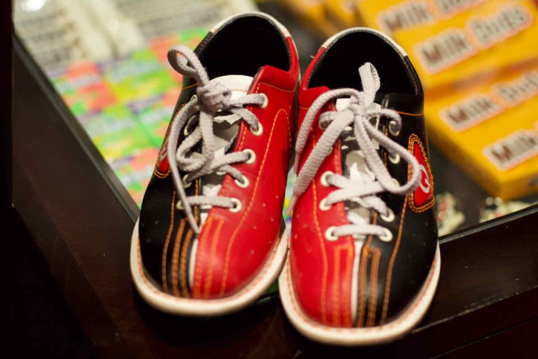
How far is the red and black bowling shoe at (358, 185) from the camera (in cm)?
81.4
